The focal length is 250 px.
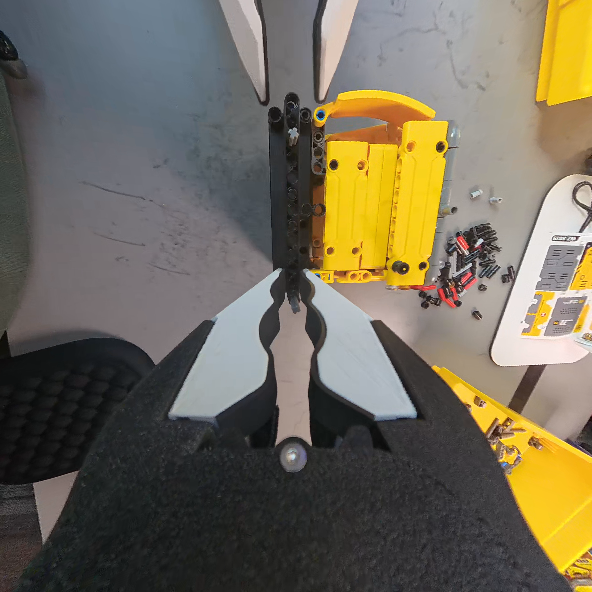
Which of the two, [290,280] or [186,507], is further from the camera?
[290,280]

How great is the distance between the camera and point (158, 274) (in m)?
0.218

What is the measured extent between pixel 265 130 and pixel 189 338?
0.184 m

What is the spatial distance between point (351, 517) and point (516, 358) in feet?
1.297

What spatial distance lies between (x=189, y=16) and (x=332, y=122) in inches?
4.65

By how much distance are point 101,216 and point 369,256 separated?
0.682ft

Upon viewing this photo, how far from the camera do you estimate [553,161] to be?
248mm

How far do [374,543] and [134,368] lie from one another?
0.801 feet

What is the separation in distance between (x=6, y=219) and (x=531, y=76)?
1.464 feet

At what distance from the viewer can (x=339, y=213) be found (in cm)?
14.7

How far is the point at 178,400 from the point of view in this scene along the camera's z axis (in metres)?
0.067

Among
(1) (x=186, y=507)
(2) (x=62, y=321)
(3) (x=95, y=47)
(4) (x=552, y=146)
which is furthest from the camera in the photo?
(4) (x=552, y=146)

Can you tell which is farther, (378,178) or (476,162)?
(476,162)

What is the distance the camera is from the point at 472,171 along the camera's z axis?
0.779 feet

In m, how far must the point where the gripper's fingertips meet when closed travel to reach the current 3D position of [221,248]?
0.099

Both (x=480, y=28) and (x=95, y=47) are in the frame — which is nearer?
(x=95, y=47)

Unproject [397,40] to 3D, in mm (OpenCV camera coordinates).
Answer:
(79, -199, 193)

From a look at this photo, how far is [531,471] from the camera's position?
1.242ft

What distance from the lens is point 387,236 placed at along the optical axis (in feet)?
0.500

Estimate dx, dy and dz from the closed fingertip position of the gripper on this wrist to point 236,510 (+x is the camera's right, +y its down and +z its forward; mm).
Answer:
(-11, 53, -108)

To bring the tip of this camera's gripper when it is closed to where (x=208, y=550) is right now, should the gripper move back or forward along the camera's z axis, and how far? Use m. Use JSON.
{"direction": "back", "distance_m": 0.113}

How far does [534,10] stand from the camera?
20.3cm

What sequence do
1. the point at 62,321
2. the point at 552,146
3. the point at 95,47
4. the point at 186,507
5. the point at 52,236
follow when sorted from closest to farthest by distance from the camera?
the point at 186,507
the point at 95,47
the point at 52,236
the point at 62,321
the point at 552,146

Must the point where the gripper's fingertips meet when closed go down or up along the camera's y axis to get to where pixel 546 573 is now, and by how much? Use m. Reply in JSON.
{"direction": "down", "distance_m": 0.060}

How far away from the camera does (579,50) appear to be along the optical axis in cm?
17.6

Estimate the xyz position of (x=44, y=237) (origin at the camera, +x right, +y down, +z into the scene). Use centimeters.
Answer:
(-19.7, -4.6, 19.4)

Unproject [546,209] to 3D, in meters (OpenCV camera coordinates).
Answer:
(0.263, -0.091, 0.260)
